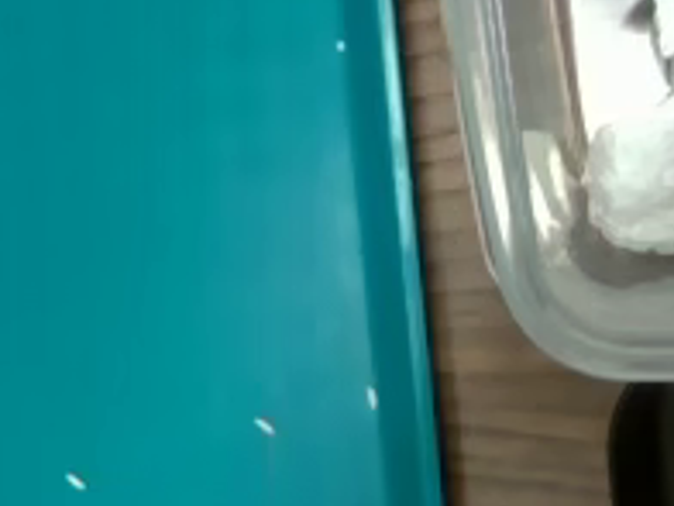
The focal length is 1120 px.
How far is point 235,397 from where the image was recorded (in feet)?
1.07

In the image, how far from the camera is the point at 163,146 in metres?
0.33

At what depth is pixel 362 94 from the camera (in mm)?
308

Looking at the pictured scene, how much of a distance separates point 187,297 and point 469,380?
81mm

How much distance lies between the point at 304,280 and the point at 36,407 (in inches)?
3.76

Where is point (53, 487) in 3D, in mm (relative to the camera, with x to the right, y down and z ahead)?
(-87, 73, 341)

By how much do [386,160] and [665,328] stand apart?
78mm

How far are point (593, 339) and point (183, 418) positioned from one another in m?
0.11

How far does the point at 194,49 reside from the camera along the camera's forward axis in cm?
32.2

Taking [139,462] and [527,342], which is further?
[139,462]

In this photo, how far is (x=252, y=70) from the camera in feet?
1.04

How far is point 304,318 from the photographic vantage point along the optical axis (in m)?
0.32

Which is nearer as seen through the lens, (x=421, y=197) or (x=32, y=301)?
(x=421, y=197)

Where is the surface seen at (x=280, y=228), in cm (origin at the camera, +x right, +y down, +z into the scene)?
(-1.7, -0.7, 31.9)

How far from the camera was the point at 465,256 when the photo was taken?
311mm

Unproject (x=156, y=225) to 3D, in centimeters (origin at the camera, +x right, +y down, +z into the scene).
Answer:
(-5.3, -0.8, 32.8)

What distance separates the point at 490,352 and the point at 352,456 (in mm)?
47

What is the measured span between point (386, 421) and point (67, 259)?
0.10 metres

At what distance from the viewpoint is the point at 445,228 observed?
1.023 feet

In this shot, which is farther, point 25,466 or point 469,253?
point 25,466

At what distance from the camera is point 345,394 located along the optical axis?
12.50 inches
